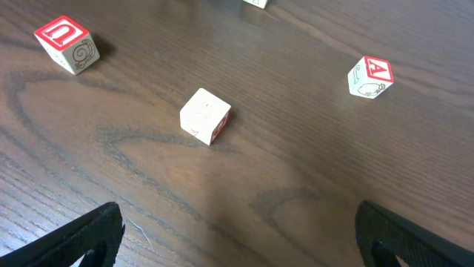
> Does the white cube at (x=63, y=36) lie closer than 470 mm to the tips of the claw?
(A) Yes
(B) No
(A)
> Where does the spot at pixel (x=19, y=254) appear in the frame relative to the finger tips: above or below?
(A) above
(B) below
(B)
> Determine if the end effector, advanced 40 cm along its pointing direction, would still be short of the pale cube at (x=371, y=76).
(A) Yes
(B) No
(B)
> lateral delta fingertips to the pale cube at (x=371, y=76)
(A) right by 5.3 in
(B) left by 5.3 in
(A)
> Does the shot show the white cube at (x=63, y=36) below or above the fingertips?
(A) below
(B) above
(B)
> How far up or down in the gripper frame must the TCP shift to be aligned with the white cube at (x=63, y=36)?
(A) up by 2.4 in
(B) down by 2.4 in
(A)
